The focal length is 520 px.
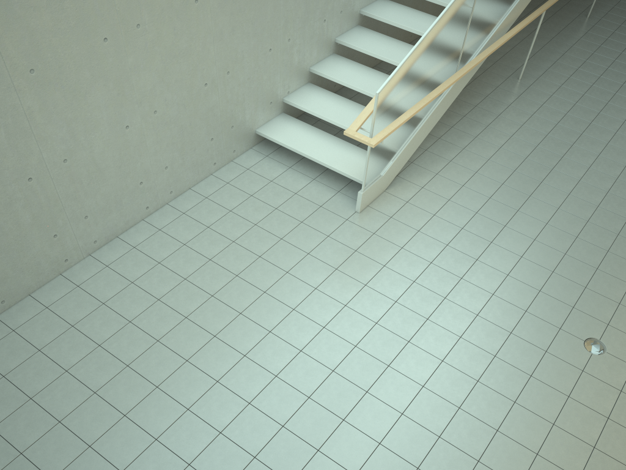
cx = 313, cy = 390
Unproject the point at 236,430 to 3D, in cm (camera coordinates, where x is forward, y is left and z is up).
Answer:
(380, 56, -29)

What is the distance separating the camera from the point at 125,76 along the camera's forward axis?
13.4 ft

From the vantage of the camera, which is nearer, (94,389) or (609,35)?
(94,389)

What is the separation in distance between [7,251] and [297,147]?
3077mm

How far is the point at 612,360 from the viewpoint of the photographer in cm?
436

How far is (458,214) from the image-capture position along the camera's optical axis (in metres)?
5.34

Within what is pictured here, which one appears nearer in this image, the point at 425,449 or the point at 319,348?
the point at 425,449

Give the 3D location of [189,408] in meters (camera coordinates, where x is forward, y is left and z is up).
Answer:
(3.88, 0.93, -0.13)

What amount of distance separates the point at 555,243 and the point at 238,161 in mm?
3420

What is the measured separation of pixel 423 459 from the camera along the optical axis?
375 centimetres

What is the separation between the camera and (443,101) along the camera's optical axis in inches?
218

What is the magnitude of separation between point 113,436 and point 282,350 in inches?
56.7

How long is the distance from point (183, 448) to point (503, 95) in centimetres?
624

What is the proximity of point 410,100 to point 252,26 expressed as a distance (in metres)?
1.64

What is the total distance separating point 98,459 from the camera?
142 inches

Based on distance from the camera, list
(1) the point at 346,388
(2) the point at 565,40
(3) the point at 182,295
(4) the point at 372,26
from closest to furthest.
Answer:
1. (1) the point at 346,388
2. (3) the point at 182,295
3. (4) the point at 372,26
4. (2) the point at 565,40

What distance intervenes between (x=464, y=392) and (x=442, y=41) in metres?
3.31

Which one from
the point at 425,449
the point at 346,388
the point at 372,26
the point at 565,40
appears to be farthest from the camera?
the point at 565,40

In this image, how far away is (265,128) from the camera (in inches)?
225

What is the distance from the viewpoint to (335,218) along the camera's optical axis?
17.0 ft

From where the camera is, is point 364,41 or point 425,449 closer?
point 425,449

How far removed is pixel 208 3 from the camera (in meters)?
4.36

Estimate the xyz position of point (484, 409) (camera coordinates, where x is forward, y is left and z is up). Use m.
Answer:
(4.01, -1.33, -0.15)
